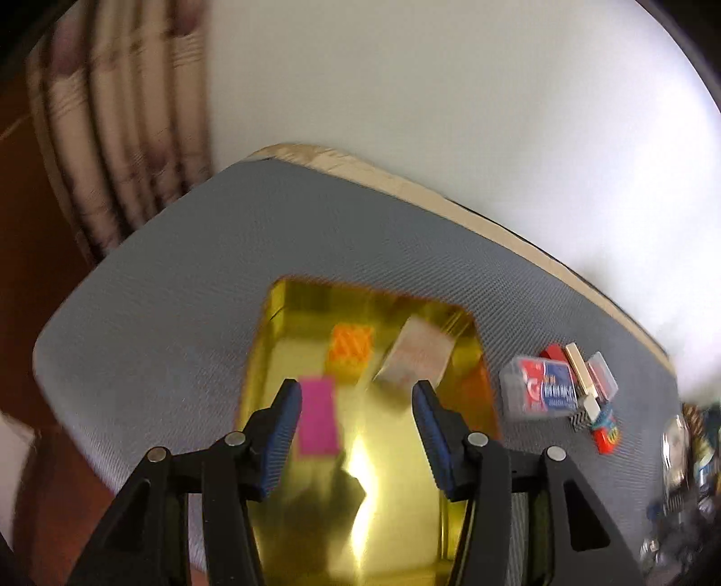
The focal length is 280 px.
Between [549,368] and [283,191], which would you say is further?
[283,191]

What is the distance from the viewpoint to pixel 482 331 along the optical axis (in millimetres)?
300

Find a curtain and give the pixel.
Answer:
(122, 135)

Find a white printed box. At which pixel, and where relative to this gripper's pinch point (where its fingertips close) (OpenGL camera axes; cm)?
(417, 356), offset (4.7, -0.1, -7.6)

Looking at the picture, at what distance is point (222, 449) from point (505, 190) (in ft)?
1.829

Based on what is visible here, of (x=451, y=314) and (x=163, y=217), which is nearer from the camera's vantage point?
(x=451, y=314)

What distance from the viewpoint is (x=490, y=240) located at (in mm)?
426

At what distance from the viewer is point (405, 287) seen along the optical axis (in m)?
0.317

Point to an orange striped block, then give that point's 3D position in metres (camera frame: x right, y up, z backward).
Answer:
[350, 350], at (-0.004, -0.031, -0.213)

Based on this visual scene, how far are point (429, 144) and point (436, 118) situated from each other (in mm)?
56

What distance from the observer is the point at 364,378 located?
23.7 centimetres

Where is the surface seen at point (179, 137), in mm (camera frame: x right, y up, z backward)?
(-443, 434, -489)

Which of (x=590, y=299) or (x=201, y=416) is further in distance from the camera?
(x=590, y=299)

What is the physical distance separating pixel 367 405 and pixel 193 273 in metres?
0.233

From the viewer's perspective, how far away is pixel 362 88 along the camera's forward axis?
0.397m

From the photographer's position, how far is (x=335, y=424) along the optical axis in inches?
7.34

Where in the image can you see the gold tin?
(271,343)

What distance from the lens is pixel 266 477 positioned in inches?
2.60

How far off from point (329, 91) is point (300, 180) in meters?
0.217

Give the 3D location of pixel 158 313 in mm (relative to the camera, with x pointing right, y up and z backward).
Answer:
(-203, -4, -233)

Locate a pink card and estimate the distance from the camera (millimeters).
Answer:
(318,417), 187 millimeters

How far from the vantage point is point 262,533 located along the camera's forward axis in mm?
146
